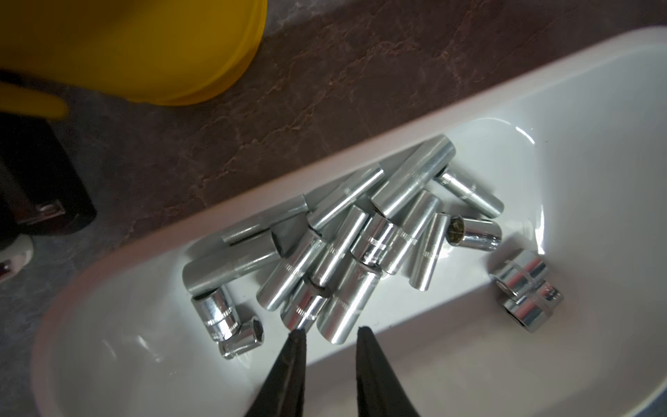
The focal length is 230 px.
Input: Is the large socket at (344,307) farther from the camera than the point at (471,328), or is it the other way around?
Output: The point at (471,328) is further.
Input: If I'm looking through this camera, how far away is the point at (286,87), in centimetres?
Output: It's about 11.4 centimetres away.
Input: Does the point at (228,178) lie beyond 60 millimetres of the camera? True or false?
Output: True
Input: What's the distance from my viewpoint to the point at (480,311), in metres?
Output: Its depth is about 0.164 metres.
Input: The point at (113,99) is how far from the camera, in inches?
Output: I'd say 4.2 inches.
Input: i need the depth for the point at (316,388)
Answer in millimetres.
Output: Somewhere near 159 millimetres.
